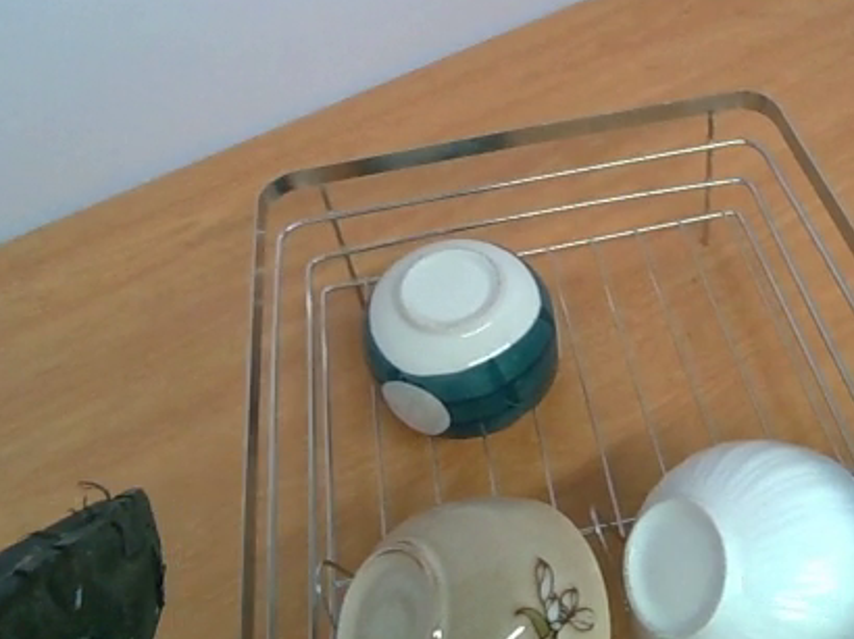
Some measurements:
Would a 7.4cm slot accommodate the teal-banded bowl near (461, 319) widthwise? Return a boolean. false
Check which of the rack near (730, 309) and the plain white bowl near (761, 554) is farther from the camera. the rack
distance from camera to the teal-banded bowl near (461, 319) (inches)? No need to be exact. 17in
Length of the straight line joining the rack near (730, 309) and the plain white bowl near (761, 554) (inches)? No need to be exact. 9in
